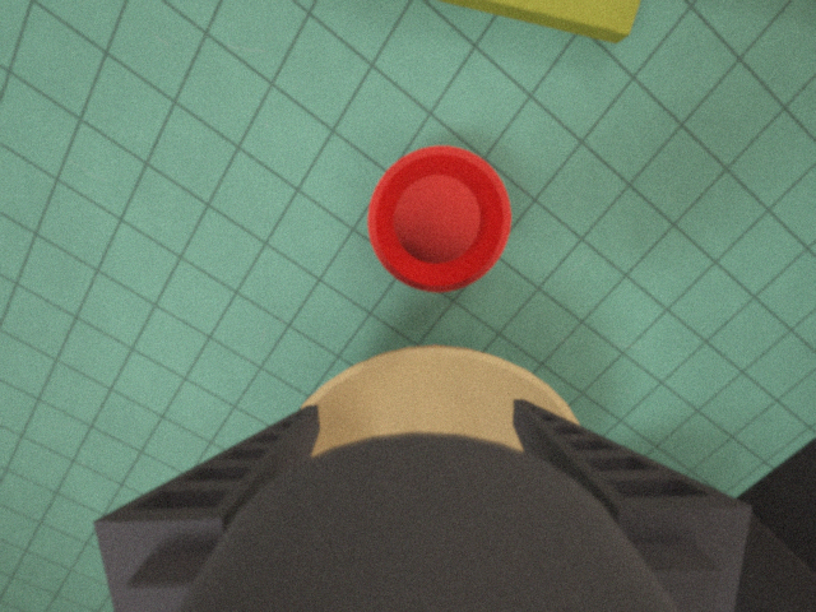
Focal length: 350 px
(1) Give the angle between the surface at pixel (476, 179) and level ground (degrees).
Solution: 61
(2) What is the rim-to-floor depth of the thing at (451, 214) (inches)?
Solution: 0.5
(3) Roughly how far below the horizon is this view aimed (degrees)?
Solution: 72
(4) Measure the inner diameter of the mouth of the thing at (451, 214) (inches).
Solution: 2.1
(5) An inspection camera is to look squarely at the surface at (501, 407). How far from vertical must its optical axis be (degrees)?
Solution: 37
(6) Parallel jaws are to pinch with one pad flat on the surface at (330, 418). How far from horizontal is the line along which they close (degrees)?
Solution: 40
